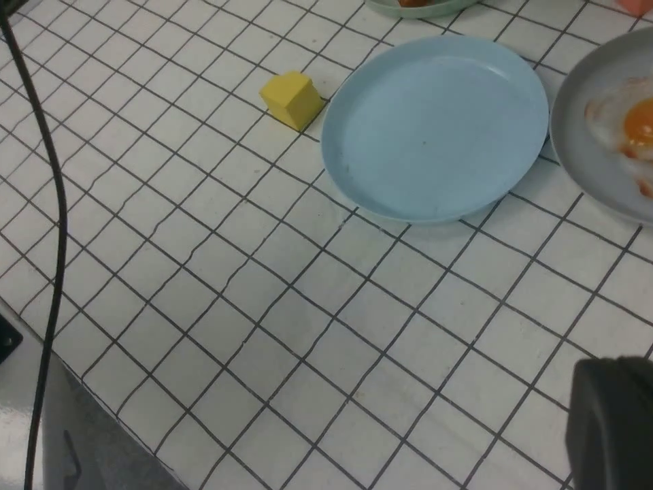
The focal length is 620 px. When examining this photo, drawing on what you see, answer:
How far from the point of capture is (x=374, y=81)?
559 millimetres

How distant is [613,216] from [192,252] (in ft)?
1.12

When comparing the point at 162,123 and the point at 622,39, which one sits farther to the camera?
the point at 162,123

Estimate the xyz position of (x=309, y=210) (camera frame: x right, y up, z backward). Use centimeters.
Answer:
(-1.4, 2.9, -52.3)

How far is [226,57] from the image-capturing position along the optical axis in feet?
2.12

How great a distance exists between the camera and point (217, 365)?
480mm

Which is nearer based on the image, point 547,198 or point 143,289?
point 547,198

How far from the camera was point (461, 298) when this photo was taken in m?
0.45

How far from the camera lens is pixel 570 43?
1.719 ft

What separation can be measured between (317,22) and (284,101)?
13.6 cm

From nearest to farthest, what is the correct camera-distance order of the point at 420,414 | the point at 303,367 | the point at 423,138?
the point at 420,414, the point at 303,367, the point at 423,138

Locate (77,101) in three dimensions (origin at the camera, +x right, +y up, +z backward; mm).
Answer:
(-263, 152, -683)

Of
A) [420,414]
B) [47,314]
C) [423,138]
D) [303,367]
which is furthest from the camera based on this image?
[47,314]

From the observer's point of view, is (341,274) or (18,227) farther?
(18,227)

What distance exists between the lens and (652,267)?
0.41 meters

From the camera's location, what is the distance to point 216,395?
1.540ft

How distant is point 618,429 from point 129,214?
0.55m

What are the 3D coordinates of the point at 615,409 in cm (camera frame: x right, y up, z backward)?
(4.4, -2.5, -9.0)

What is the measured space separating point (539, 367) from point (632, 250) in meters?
0.11

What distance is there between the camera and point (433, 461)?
399 millimetres

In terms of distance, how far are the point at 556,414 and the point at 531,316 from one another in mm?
69

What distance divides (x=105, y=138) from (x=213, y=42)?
15.0 centimetres

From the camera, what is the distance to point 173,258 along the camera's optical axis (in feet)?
1.78
